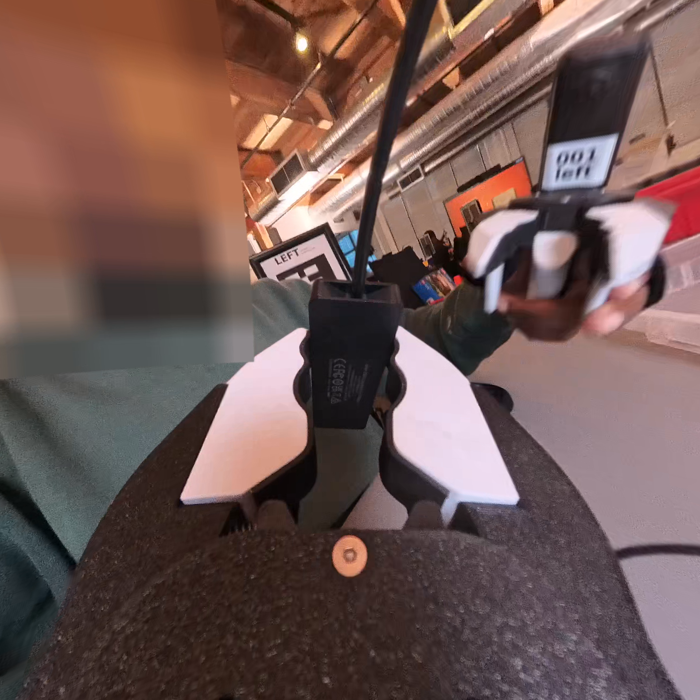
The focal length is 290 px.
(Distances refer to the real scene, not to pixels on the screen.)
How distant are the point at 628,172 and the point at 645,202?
134.2 cm

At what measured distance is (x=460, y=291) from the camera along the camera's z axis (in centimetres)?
34.0

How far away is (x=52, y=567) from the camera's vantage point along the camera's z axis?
0.203 metres

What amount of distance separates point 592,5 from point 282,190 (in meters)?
4.463

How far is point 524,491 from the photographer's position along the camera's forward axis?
0.208ft

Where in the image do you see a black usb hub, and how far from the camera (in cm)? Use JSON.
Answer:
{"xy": [350, 363], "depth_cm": 11.7}

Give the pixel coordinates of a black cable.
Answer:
[659,549]

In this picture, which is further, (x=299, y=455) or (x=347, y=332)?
(x=347, y=332)

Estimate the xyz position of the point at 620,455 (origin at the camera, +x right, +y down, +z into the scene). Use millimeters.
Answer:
(226, 88, 246)

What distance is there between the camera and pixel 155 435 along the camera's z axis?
244 mm

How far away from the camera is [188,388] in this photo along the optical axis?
0.899ft

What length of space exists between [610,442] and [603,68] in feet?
0.904

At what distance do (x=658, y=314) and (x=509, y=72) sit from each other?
6005mm

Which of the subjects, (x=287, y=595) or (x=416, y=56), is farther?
(x=416, y=56)

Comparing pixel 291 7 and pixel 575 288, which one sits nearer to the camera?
pixel 575 288

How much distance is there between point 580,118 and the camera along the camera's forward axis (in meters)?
0.192

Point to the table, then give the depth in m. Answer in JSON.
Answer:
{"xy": [568, 435], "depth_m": 0.290}

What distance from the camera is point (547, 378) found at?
0.397 m

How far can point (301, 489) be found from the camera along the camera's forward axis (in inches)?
2.91

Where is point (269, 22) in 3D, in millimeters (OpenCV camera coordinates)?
(-719, -2938, 2637)
